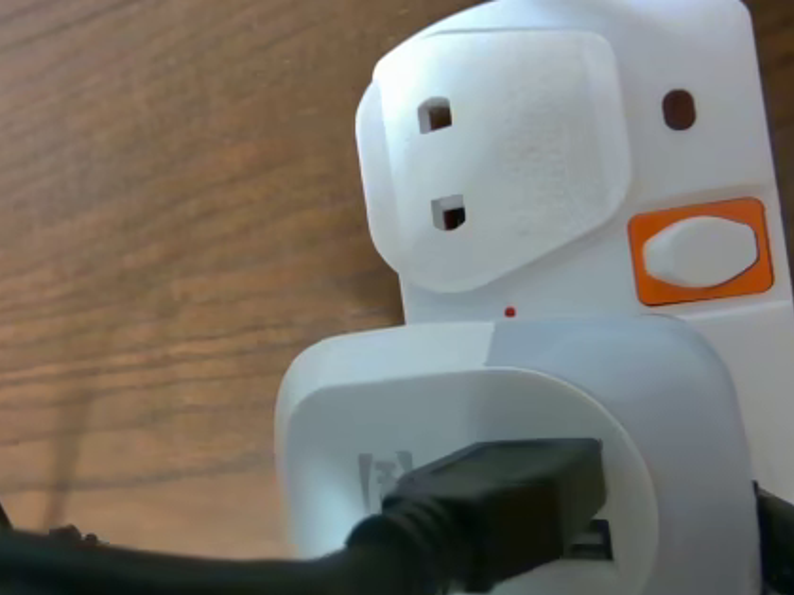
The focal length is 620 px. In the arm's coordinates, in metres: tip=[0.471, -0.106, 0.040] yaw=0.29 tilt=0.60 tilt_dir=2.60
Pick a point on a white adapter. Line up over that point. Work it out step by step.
White adapter: pixel (564, 150)
Spot straight below the gripper: (472, 486)
Gap right in the image ≈ 0.025 m
Gap up in the image ≈ 0.067 m
Image right, in the arm's axes = (cos(yaw), sin(yaw)) = (cos(0.29), sin(0.29)) = (0.958, 0.286)
Image up, in the arm's axes = (-sin(yaw), cos(yaw)) = (-0.286, 0.958)
Move = gap right × image right + gap up × image up = 0.025 × (0.958, 0.286) + 0.067 × (-0.286, 0.958) = (0.005, 0.071) m
Target = tip + move = (0.471, -0.106) + (0.005, 0.071) = (0.476, -0.035) m
Length of the move = √(0.005² + 0.071²) = 0.071 m
Lined up already (within 0.02 m)? 0.071 ≥ 0.02, so no
